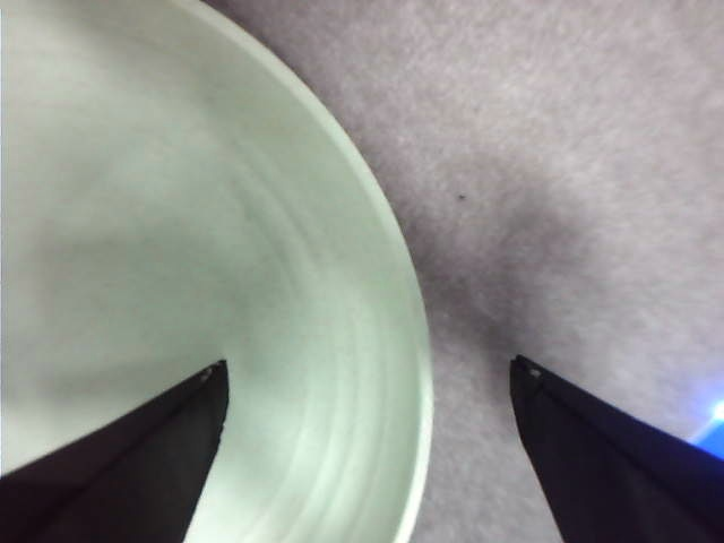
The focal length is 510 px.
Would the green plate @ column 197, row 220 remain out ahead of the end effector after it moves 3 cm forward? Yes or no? No
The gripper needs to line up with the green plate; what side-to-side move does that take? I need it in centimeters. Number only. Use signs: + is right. -4.6
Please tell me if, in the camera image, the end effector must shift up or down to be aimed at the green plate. up
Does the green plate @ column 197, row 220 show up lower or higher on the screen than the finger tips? Higher
